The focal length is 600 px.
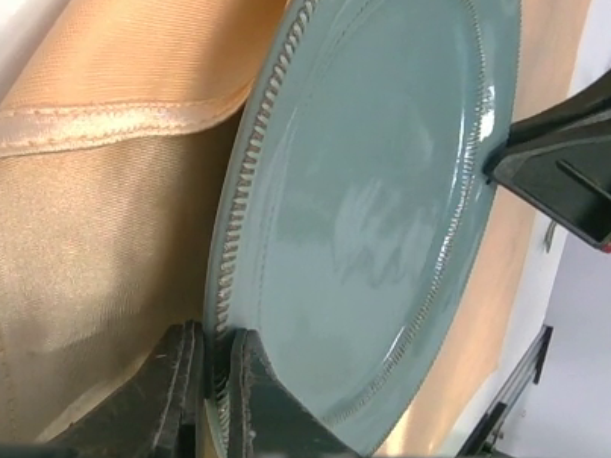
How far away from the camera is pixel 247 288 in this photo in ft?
0.47

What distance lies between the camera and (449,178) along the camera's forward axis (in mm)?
281

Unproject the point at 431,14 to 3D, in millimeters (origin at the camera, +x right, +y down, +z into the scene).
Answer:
(43, -75, 218)

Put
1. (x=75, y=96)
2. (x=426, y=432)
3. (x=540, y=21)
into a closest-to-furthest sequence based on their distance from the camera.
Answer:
1. (x=75, y=96)
2. (x=540, y=21)
3. (x=426, y=432)

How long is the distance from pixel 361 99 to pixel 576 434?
849mm

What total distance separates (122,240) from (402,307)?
176mm

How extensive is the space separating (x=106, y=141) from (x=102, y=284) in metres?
0.03

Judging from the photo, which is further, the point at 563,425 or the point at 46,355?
the point at 563,425

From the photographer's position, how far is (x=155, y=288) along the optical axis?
139 mm

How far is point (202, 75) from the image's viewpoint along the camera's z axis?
0.433 feet

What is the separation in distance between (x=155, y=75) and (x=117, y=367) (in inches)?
2.65

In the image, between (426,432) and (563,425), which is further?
(563,425)

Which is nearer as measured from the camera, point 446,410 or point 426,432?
point 426,432

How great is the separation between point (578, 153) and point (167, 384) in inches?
10.18

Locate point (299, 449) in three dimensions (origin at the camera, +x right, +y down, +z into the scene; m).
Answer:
(-0.001, 0.028, 0.072)

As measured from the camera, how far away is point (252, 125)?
5.23 inches

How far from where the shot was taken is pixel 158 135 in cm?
12.8

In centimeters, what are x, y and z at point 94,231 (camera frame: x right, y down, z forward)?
(-4.4, 0.0, 11.9)

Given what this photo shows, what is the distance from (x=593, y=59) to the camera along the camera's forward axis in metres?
0.56

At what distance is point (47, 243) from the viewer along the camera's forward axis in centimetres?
11.0

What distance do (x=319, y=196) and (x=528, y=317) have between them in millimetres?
537

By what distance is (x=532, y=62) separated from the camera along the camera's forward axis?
380mm

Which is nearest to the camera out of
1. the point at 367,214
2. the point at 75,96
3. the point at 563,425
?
the point at 75,96
